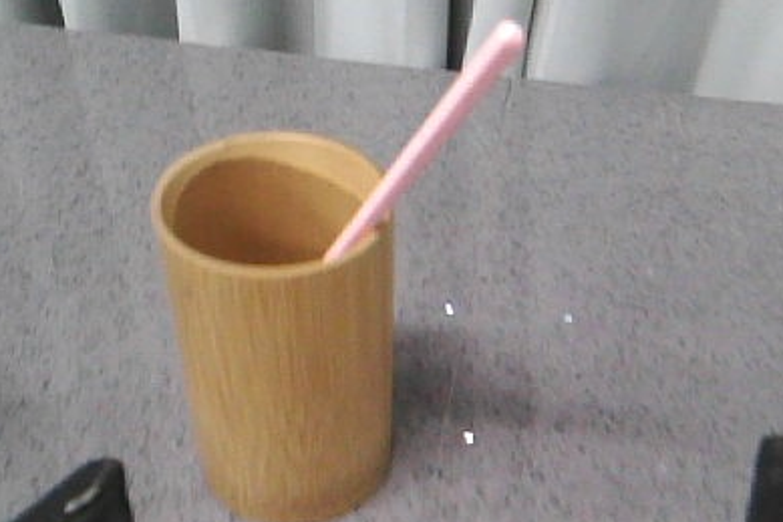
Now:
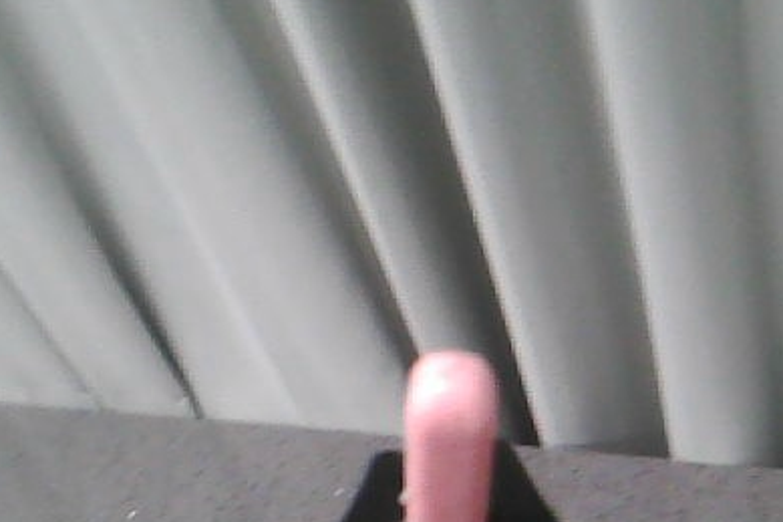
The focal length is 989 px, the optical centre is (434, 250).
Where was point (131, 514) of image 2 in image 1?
out of view
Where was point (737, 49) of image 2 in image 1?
out of view
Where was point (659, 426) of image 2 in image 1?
[176, 20]
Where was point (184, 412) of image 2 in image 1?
out of view
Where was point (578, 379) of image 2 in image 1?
out of view
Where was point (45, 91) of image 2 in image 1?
out of view
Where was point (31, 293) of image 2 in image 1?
out of view
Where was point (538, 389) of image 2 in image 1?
out of view
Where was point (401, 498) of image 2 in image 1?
on the gripper
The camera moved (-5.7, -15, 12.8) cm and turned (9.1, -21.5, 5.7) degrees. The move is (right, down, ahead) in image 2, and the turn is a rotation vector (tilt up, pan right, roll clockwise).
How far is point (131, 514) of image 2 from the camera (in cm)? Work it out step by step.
Same point in image 1: out of view, so can't triangulate
Depth by eye ≈ 67.5 cm
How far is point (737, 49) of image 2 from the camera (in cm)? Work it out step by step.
Same point in image 1: out of view, so can't triangulate
Depth by eye ≈ 46.5 cm
